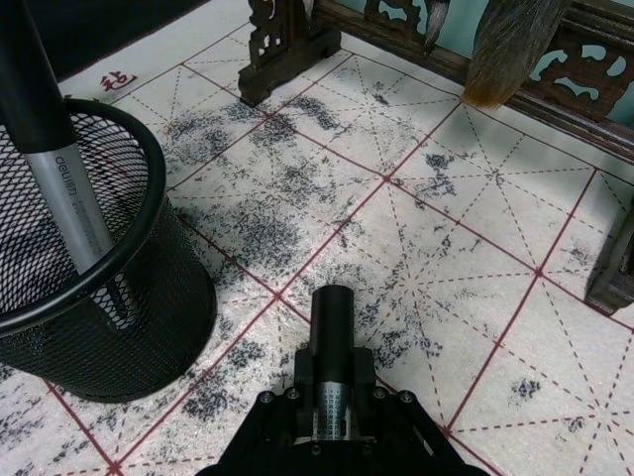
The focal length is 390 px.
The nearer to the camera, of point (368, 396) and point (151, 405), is point (368, 396).
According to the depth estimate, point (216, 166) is twenty-five centimetres from the camera.
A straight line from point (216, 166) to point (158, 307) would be thirteen centimetres long.
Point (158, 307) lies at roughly fourteen centimetres from the camera.
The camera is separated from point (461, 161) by twenty-five centimetres.
